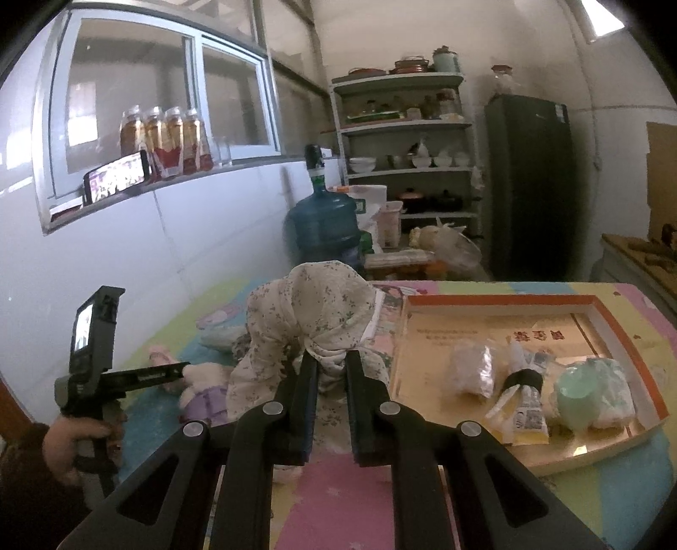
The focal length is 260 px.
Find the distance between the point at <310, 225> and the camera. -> 97.9 cm
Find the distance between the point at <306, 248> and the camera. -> 104.7 cm
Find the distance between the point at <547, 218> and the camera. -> 131.6 cm
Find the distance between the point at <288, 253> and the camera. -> 101.4 cm
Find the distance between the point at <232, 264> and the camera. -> 69.2 cm
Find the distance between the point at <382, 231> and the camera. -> 137.7 cm
